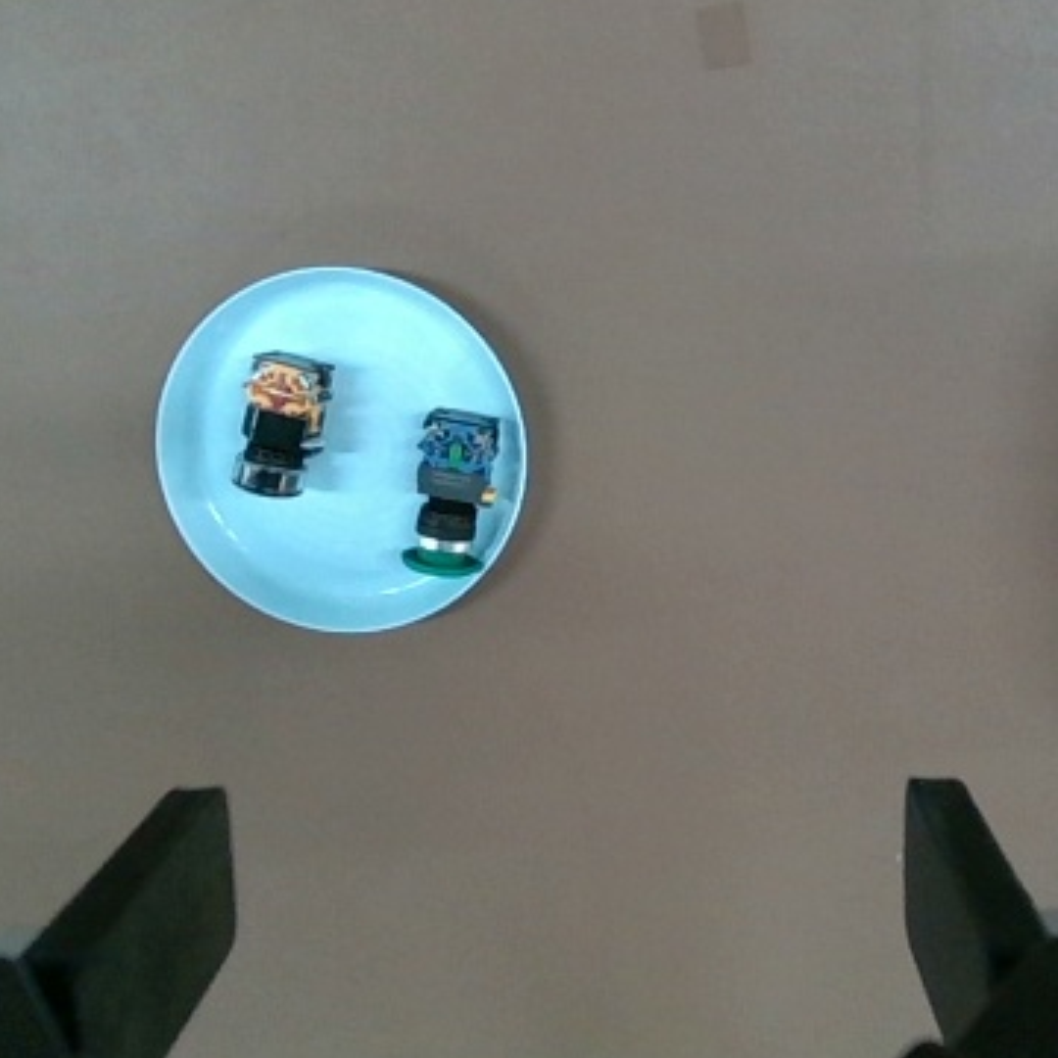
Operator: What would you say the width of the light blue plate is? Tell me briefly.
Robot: About 18.2 cm across.
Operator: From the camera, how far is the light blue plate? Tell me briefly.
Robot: I'd say 57.9 cm.
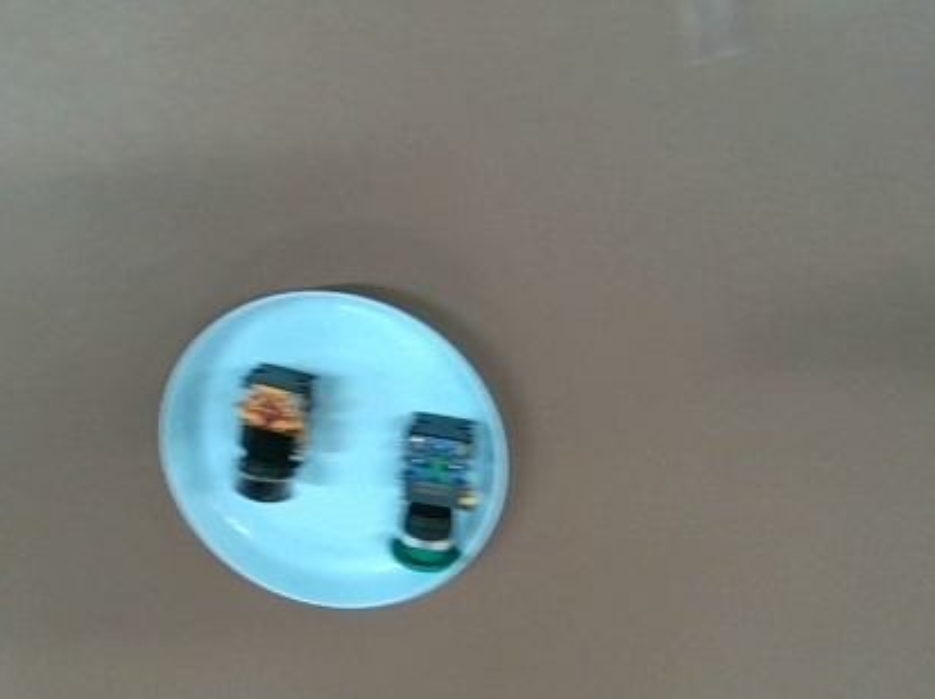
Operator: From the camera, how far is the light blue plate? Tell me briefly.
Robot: I'd say 49.9 cm.
